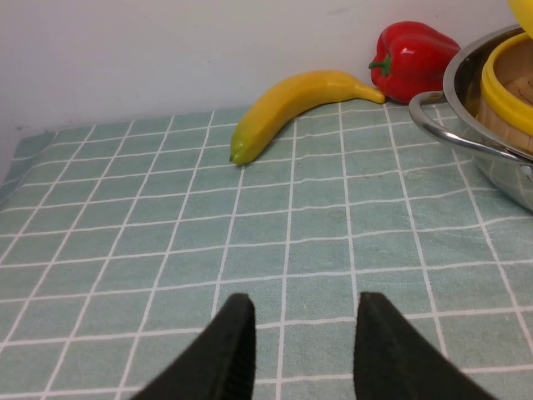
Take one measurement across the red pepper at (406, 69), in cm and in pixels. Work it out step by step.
Real size ~ 7.6 cm
Opposite edges: (393, 100), (427, 26)
Size in pixels = sqrt((427 - 393)**2 + (100 - 26)**2) = 81 px
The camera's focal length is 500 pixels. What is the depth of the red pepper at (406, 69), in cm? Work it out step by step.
Distance = focal length * real size / size in pixels = 500 * 7.6 / 81 = 46.9 cm
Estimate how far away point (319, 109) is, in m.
0.53
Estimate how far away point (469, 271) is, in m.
0.33
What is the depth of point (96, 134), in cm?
56.4
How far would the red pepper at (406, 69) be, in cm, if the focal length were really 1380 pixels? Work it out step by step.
Distance = focal length * real size / size in pixels = 1380 * 7.6 / 81 = 129.5 cm
